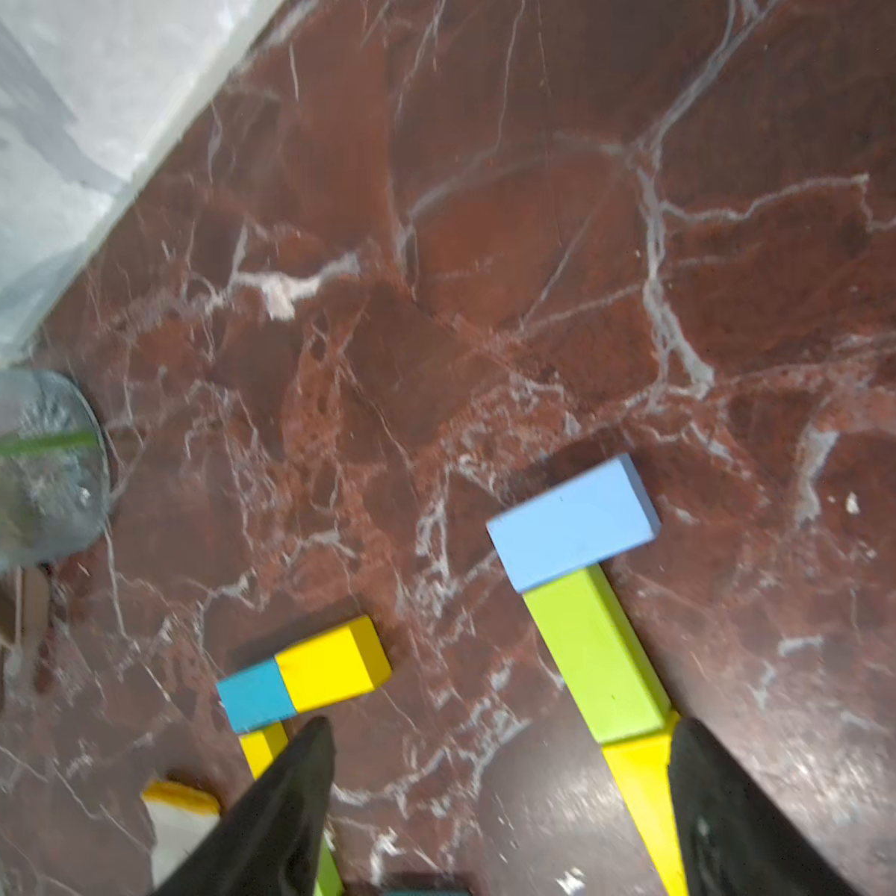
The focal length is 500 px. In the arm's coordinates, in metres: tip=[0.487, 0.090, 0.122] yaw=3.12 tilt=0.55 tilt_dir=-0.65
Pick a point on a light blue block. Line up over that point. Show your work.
Light blue block: pixel (592, 517)
Going straight down, the gripper lands at: (632, 551)
Gap right in the picture ≈ -0.012 m
Gap up in the picture ≈ 0.015 m
Picture right, in the arm's axes = (cos(yaw), sin(yaw)) = (cos(3.12), sin(3.12)) = (-1.000, 0.022)
Picture up, in the arm's axes = (-sin(yaw), cos(yaw)) = (-0.022, -1.000)
Move = gap right × picture right + gap up × picture up = -0.012 × (-1.000, 0.022) + 0.015 × (-0.022, -1.000) = (0.012, -0.015) m
New position = tip + move = (0.487, 0.090) + (0.012, -0.015) = (0.499, 0.075) m
Distance to move = √(0.012² + (-0.015)²) = 0.019 m
Already lined up (within 0.02 m)? 0.019 < 0.02, so yes
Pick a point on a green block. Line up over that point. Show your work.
Green block: pixel (582, 623)
Going straight down, the gripper lands at: (632, 551)
Gap right in the picture ≈ -0.014 m
Gap up in the picture ≈ -0.024 m
Picture right, in the arm's axes = (cos(yaw), sin(yaw)) = (cos(3.12), sin(3.12)) = (-1.000, 0.022)
Picture up, in the arm's axes = (-sin(yaw), cos(yaw)) = (-0.022, -1.000)
Move = gap right × picture right + gap up × picture up = -0.014 × (-1.000, 0.022) + (-0.024) × (-0.022, -1.000) = (0.015, 0.024) m
New position = tip + move = (0.487, 0.090) + (0.015, 0.024) = (0.502, 0.114) m
Distance to move = √(0.015² + 0.024²) = 0.028 m
Already lined up (within 0.02 m)? 0.028 ≥ 0.02, so no
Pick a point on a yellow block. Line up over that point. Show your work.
Yellow block: pixel (333, 667)
Going straight down, the gripper lands at: (632, 551)
Gap right in the picture ≈ -0.141 m
Gap up in the picture ≈ -0.074 m
Picture right, in the arm's axes = (cos(yaw), sin(yaw)) = (cos(3.12), sin(3.12)) = (-1.000, 0.022)
Picture up, in the arm's axes = (-sin(yaw), cos(yaw)) = (-0.022, -1.000)
Move = gap right × picture right + gap up × picture up = -0.141 × (-1.000, 0.022) + (-0.074) × (-0.022, -1.000) = (0.143, 0.071) m
New position = tip + move = (0.487, 0.090) + (0.143, 0.071) = (0.630, 0.161) m
Distance to move = √(0.143² + 0.071²) = 0.160 m
Already lined up (within 0.02 m)? 0.160 ≥ 0.02, so no
